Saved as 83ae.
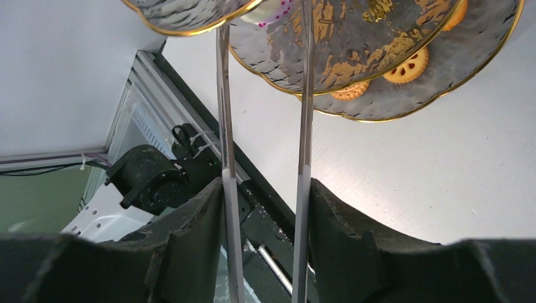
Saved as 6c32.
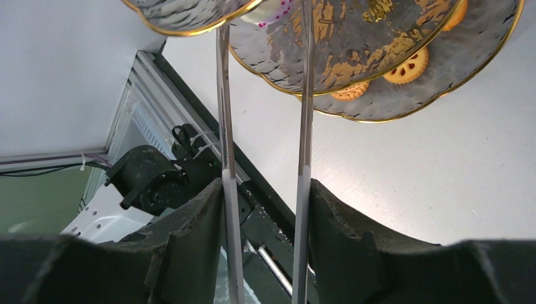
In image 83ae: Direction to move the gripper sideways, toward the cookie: right.
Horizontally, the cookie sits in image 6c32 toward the right.
